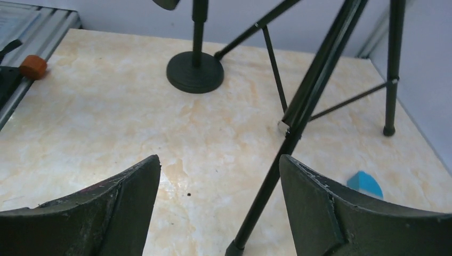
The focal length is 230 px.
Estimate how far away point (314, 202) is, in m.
0.094
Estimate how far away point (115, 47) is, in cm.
46.0
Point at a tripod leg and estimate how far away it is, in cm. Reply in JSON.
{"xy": [394, 39], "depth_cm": 25.8}
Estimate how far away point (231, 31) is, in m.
0.564
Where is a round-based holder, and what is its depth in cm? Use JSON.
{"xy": [195, 79], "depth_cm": 41.2}
